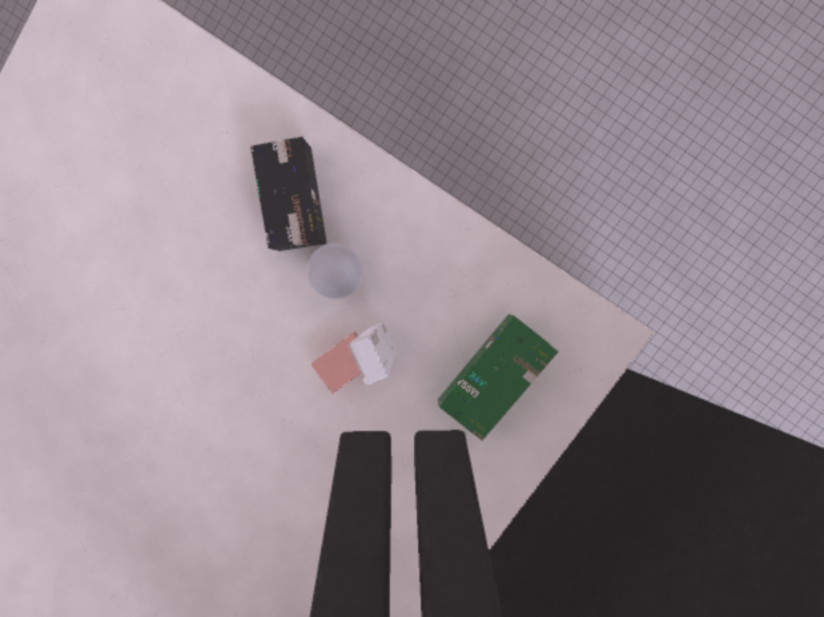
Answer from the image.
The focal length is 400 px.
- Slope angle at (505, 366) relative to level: 0°
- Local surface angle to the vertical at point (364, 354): 90°
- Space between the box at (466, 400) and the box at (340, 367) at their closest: 8.0 cm
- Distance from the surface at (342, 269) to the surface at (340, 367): 10.9 cm
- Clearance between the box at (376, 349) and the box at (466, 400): 6.8 cm
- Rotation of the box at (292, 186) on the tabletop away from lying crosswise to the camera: 82°
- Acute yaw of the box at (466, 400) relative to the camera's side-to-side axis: 52°
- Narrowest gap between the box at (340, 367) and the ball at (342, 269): 3.9 cm
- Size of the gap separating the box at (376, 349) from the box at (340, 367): 0.5 cm
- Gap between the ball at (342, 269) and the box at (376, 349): 4.0 cm
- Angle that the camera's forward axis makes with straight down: 4°
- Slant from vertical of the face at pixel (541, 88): 90°
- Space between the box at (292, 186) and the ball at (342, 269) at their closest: 0.6 cm
